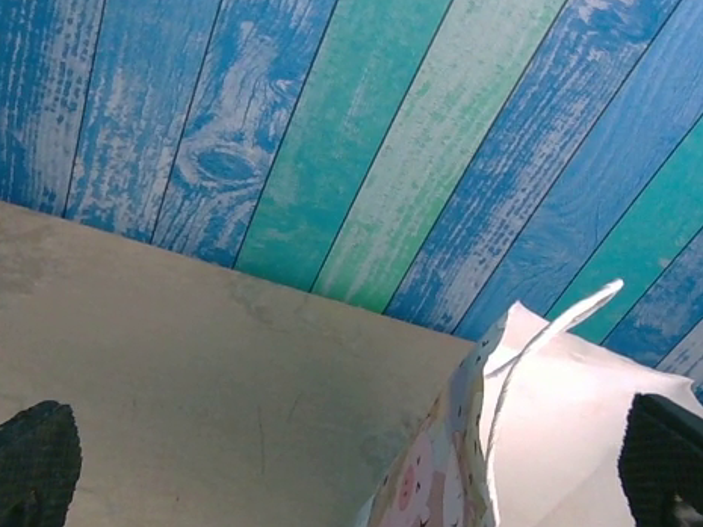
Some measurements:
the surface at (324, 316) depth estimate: 26 inches
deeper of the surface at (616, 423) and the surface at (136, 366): The surface at (136, 366)
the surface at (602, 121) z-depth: 23 inches
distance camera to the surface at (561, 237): 26 inches
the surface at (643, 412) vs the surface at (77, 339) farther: The surface at (77, 339)
